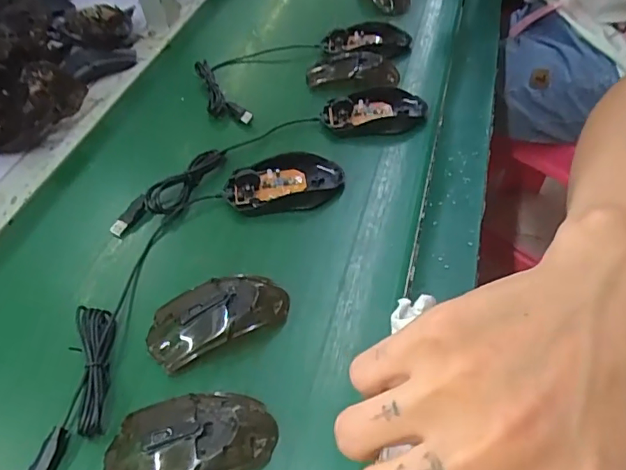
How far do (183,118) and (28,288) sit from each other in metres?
0.264

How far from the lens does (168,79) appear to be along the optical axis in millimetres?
675

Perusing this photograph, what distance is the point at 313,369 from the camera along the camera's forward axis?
1.271 feet

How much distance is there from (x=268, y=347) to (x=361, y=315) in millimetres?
77

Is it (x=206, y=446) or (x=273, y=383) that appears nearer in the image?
(x=206, y=446)

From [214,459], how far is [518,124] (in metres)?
0.763

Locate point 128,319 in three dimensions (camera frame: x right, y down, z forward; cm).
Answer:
(-15.3, 7.0, 43.1)

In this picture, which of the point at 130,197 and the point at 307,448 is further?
the point at 130,197

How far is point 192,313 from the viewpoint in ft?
1.303

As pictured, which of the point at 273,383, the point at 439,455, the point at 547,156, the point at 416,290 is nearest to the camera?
the point at 439,455

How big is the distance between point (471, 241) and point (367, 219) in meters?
0.095

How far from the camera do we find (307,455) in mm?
347

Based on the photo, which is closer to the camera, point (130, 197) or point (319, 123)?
point (319, 123)

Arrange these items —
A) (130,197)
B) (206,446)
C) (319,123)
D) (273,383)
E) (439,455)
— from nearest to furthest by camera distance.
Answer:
(439,455) → (206,446) → (273,383) → (319,123) → (130,197)

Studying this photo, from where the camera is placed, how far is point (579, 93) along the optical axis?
32.27 inches

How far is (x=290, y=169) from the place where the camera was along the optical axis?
51.3 centimetres

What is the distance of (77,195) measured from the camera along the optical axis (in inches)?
24.08

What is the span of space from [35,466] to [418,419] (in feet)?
0.974

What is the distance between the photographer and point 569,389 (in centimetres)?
15.3

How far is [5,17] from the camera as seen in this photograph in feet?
2.381

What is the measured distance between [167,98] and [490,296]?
1.873 feet

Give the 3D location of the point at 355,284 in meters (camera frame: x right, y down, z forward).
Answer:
(0.035, 0.041, 0.429)

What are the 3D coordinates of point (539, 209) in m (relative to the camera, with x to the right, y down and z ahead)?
(0.624, -0.069, 1.406)
